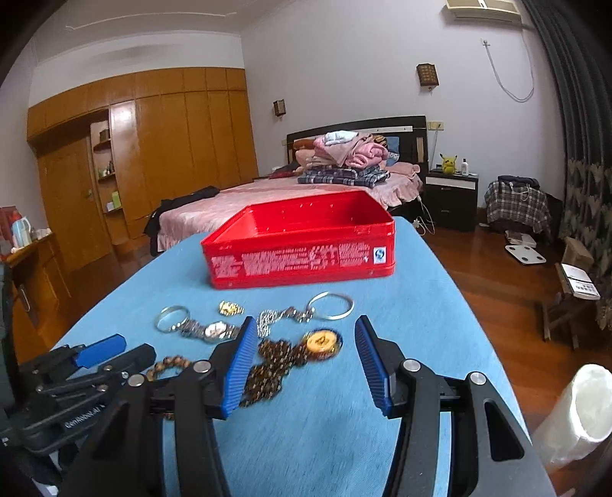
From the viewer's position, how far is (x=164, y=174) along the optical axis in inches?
104.91

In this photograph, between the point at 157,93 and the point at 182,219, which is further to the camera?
the point at 157,93

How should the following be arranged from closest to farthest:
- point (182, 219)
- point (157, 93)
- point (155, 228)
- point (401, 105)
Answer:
1. point (182, 219)
2. point (155, 228)
3. point (401, 105)
4. point (157, 93)

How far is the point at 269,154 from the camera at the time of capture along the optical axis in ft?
11.497

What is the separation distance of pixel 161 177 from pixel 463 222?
11.697 feet

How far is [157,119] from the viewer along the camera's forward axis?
91.31 inches

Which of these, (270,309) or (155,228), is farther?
(155,228)

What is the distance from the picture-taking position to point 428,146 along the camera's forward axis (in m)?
1.930

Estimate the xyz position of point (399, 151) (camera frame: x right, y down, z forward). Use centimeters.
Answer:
(95.4, -112.1, 209.2)

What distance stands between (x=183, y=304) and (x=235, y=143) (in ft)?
12.461

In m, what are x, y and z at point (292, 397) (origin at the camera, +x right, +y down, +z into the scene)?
(-0.010, 0.098, 0.148)

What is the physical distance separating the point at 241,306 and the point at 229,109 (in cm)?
395.9

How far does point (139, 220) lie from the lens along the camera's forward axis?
2.544m

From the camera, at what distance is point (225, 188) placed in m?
3.463

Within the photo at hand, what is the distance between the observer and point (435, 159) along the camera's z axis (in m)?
1.940

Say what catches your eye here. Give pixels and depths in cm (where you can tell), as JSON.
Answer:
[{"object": "white roll", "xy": [578, 413]}, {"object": "pink bed", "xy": [268, 195]}, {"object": "gold pendant", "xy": [323, 342], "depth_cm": 18.7}]

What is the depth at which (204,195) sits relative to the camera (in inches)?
73.68
